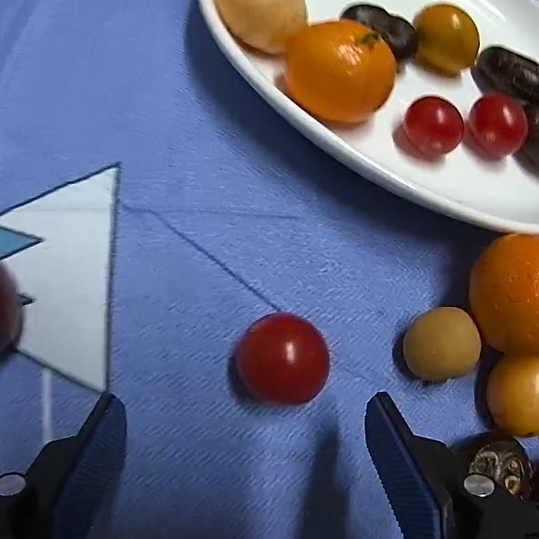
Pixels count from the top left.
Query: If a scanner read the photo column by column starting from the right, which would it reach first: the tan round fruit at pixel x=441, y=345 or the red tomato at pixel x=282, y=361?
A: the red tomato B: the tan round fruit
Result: B
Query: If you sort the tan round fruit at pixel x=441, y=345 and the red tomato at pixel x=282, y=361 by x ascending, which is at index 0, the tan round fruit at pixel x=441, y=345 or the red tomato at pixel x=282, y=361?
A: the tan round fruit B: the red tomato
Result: B
